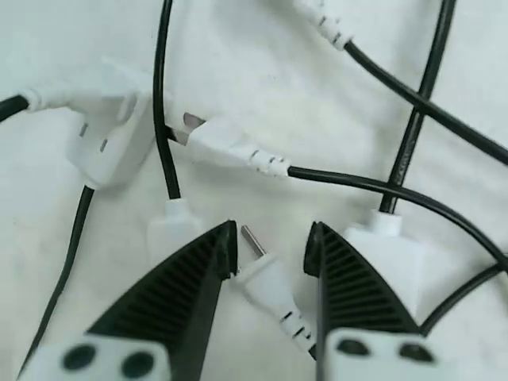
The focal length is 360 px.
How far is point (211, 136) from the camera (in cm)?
14.4
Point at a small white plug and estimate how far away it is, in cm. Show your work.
Position in the image: (175, 230)
Endpoints: (147, 242), (192, 212)
Size in pixels = √((192 - 147)² + (242 - 212)²) = 54 px
Real size ≈ 2.2 cm
Depth = focal length × real size / size in pixels = 360 × 2.2 / 54 = 14.7 cm
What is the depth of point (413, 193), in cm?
12.5
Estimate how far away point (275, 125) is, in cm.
14.8
